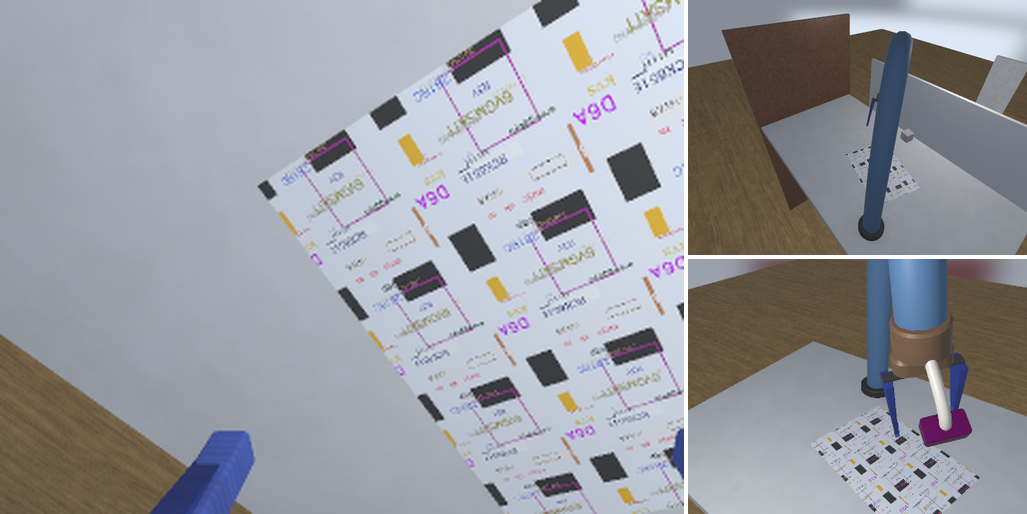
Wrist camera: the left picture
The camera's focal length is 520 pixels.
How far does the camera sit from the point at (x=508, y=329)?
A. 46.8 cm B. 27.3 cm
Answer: B. 27.3 cm
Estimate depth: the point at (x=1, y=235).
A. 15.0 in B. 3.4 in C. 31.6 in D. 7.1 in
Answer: A. 15.0 in
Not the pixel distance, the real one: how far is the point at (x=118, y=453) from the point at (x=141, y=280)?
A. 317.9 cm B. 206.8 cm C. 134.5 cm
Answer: B. 206.8 cm
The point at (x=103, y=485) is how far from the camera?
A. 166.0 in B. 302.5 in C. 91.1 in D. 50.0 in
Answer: C. 91.1 in
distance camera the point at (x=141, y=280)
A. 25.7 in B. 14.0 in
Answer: B. 14.0 in
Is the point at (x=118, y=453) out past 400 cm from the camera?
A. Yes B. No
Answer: B. No
